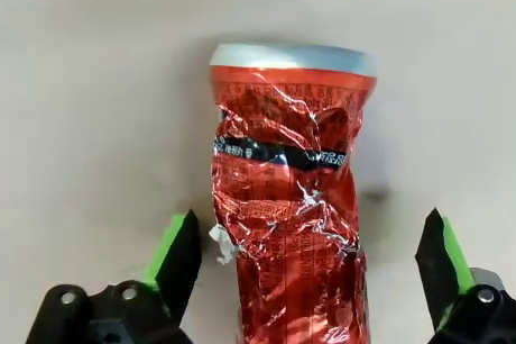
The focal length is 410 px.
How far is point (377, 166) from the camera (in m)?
0.159
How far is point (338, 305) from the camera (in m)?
0.120
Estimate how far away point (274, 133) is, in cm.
11.4
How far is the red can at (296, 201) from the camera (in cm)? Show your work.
Actual span ≈ 4.4 cm
Edge pixels: (213, 200), (356, 203)
Apparent span = √((356 − 213)² + (203 − 200)²) = 143 px
Distance from the camera = focal length × actual span / apparent span = 410 × 4.4 / 143 = 12.6 cm
